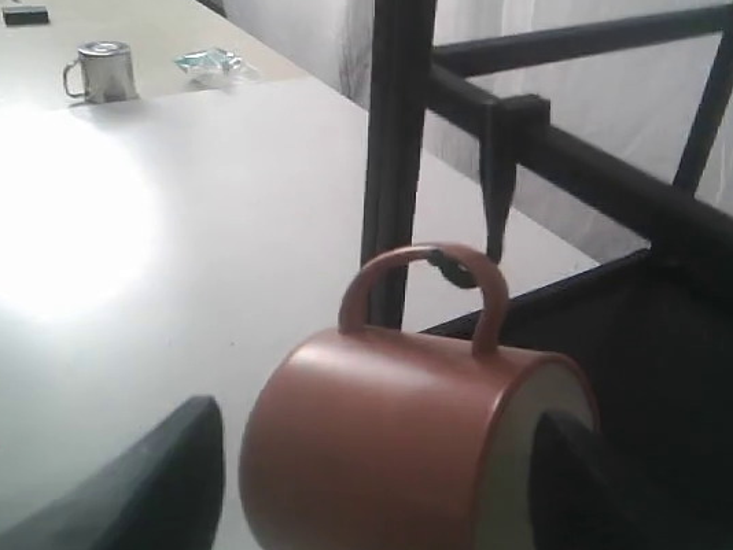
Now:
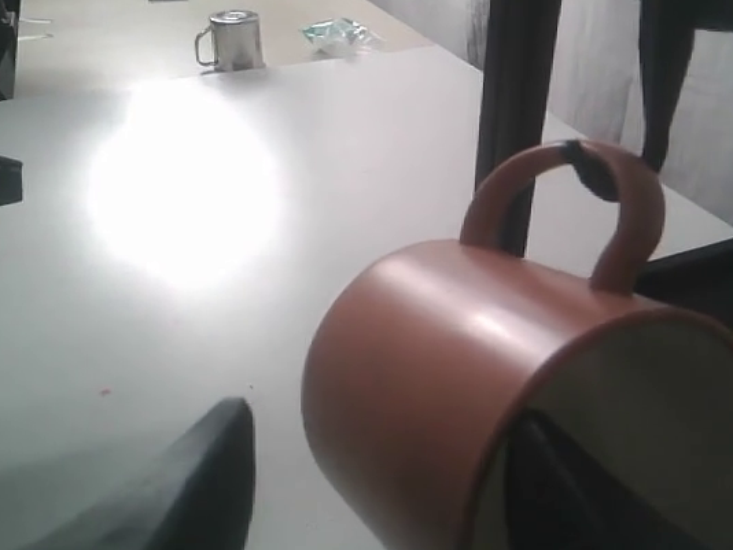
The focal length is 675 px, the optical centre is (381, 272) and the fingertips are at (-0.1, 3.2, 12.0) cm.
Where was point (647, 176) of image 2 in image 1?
[494, 269]
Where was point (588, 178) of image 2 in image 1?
[450, 275]
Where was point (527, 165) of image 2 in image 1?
[397, 259]
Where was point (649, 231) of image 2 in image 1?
[501, 306]
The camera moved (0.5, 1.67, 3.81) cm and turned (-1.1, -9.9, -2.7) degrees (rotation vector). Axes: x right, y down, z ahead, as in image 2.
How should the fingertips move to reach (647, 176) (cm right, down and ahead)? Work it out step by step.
In image 1: (494, 269)
Lens distortion: small
Corrected for the turn = (494, 269) rotated by (1.1, 9.9, 2.7) degrees = (619, 264)
Parallax in y = 264 - 176 = 88 px
Pixels from centre = 264 - 272 = -8 px
Depth = (focal length * move down - pixels from centre * move ahead) / parallax = (675 * 1.67 - (-8) * 3.81) / 88 = (1127.25 - (-30.48)) / 88 = 1157.73 / 88 = 13.2 cm
Right of the camera = (x - centre x) * depth / focal length = (647 - 381) * 13.2 / 675 = 5.2 cm
Down from the camera = (y - centre y) * depth / focal length = (176 - 272) * 13.2 / 675 = -1.9 cm
From the fingertips = (right, down, depth) - fingertips = (5.2, -1.9, 13.2) - (-0.1, 3.2, 12.0) = (5.3, -5.1, 1.2) cm
Would the fingertips close on that exact spot? no
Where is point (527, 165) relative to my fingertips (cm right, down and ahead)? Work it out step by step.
In image 1: (397, 259)
Lens distortion: small
Corrected for the turn = (397, 259) rotated by (1.1, 9.9, 2.7) degrees = (516, 249)
Parallax in y = 249 - 165 = 84 px
Pixels from centre = 249 - 272 = -23 px
Depth = (focal length * move down - pixels from centre * move ahead) / parallax = (675 * 1.67 - (-23) * 3.81) / 84 = (1127.25 - (-87.63)) / 84 = 1214.88 / 84 = 14.5 cm
Right of the camera = (x - centre x) * depth / focal length = (527 - 381) * 14.5 / 675 = 3.1 cm
Down from the camera = (y - centre y) * depth / focal length = (165 - 272) * 14.5 / 675 = -2.3 cm
From the fingertips = (right, down, depth) - fingertips = (3.1, -2.3, 14.5) - (-0.1, 3.2, 12.0) = (3.2, -5.5, 2.5) cm
Would the fingertips close on that exact spot? no
